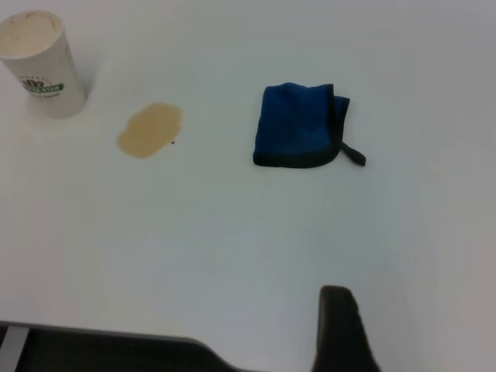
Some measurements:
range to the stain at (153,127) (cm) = 62.3
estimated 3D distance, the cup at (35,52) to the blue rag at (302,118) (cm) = 32.9
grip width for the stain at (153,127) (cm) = 9.5
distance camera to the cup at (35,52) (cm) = 55.9
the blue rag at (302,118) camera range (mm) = 596
